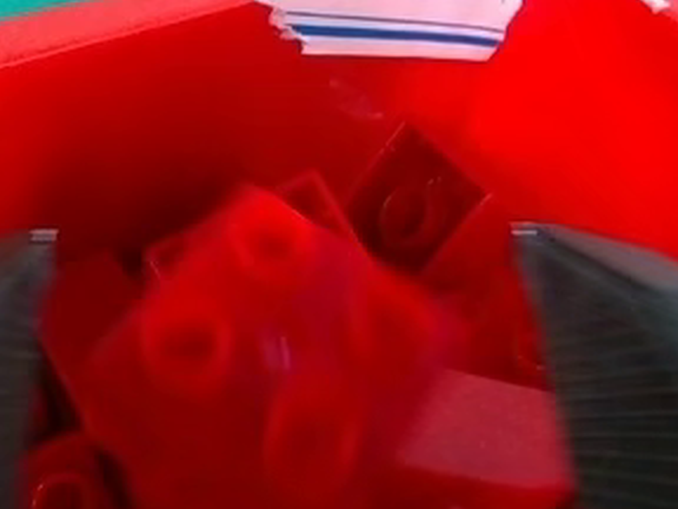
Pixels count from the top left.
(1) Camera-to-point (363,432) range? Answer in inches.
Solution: Roughly 4.6in from the viewpoint.
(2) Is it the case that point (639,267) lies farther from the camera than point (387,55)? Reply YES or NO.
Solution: NO
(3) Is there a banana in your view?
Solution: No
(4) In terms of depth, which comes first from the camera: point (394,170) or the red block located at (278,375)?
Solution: The red block located at (278,375) is closest.
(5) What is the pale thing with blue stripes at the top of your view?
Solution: A piece of tape or a label
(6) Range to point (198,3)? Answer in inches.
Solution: Approximately 5.6in.
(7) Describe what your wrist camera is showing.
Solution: Your two dark gripper fingers are over a red container holding red toy building blocks, with a blurry studded block close to the camera between them.
